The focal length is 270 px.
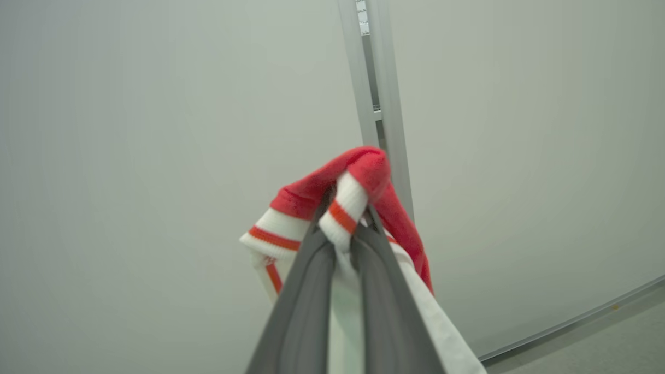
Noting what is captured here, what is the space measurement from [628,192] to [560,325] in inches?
15.62

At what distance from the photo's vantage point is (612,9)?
1.663ft

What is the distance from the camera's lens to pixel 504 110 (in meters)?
0.527

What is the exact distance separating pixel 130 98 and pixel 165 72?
0.233 ft

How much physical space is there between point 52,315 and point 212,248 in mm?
340

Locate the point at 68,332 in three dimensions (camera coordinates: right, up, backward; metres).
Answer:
(-0.519, -0.286, -0.505)

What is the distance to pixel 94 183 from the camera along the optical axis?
17.54 inches

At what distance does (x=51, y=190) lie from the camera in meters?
0.436

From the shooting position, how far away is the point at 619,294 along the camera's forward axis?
2.346 ft

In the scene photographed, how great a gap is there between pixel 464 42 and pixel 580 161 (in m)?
0.403

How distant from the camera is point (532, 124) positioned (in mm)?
544

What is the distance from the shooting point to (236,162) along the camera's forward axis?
0.472m

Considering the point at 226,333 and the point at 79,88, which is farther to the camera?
the point at 226,333

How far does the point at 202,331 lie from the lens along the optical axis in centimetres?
54.7

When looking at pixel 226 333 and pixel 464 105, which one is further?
pixel 226 333

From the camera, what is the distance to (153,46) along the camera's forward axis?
16.07 inches

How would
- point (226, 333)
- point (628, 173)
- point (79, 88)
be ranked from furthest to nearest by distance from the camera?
point (628, 173) → point (226, 333) → point (79, 88)

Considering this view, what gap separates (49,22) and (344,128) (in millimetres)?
488

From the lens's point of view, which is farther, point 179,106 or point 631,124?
point 631,124

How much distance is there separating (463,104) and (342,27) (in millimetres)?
274

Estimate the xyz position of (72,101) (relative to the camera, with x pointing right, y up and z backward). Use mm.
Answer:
(-417, 137, -410)

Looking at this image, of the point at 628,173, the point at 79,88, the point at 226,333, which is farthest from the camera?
the point at 628,173

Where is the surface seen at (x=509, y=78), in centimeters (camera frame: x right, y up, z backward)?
(35.7, 21.9, -51.1)
